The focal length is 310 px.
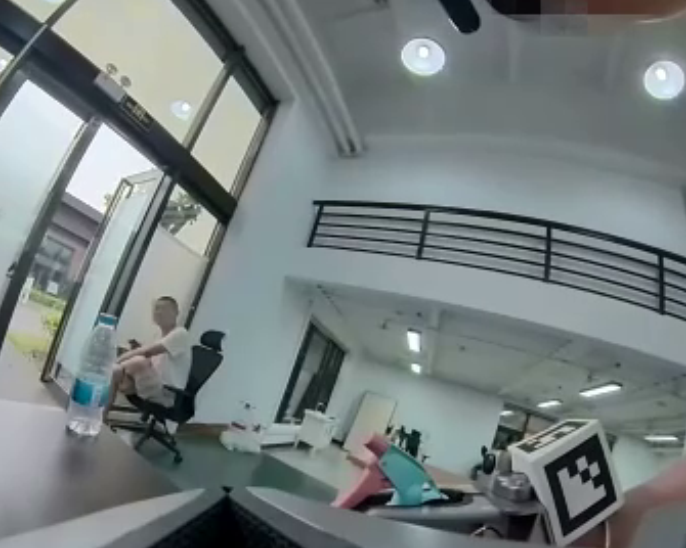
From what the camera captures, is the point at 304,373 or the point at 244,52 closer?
the point at 244,52

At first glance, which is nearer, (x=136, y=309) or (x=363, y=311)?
(x=136, y=309)

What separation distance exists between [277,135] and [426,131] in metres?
2.336

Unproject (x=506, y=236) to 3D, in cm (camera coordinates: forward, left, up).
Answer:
(392.3, -199.2, 49.4)

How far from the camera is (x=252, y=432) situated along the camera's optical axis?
3383mm

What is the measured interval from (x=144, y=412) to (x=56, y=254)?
1.574 meters

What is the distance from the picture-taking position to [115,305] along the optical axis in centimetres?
208.6

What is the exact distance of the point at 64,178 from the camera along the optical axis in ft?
5.445

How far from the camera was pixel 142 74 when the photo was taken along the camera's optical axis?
2.207 metres

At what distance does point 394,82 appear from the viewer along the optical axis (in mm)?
4332

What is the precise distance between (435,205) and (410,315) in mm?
1637

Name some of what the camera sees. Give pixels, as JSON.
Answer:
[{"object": "spray bottle", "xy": [402, 477]}]

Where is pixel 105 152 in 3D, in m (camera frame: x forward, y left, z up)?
(2.111, 1.899, 1.168)

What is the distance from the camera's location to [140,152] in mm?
2339

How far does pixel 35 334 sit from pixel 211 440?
230.1 cm

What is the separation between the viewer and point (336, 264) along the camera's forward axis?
13.831ft

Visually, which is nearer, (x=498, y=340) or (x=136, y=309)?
(x=136, y=309)

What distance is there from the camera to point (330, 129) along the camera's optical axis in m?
4.803
